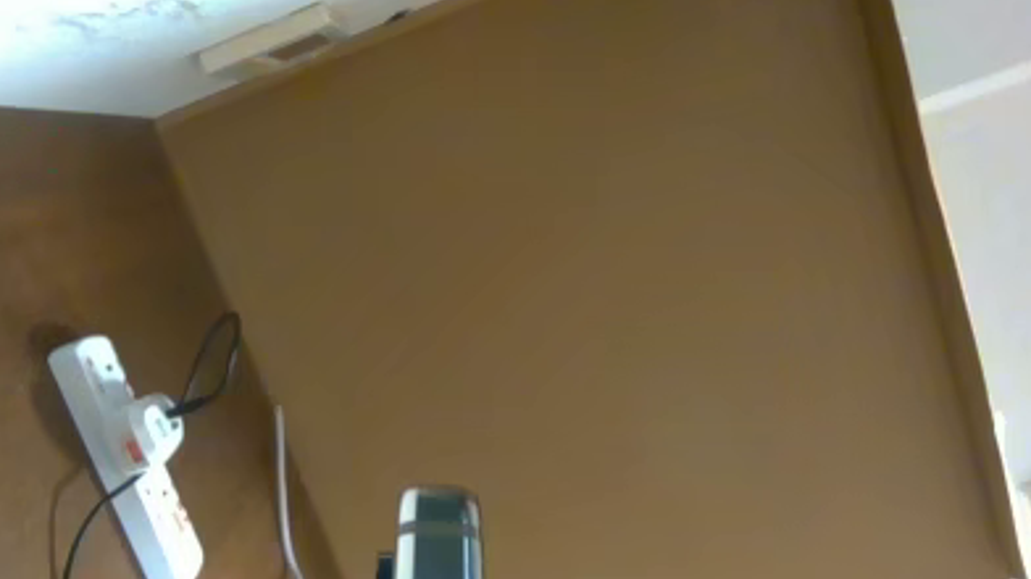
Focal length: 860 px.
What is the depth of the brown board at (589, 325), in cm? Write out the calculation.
Real span ≈ 75.4 cm
Edges: (287, 406), (946, 231)
Span in the image = √((946 − 287)² + (406 − 231)²) = 682 px
Distance from the camera = focal length × real span / span in the image = 860 × 75.4 / 682 = 95.1 cm
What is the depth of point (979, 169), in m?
2.401
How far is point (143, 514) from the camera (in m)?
0.645
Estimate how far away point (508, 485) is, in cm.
102.8
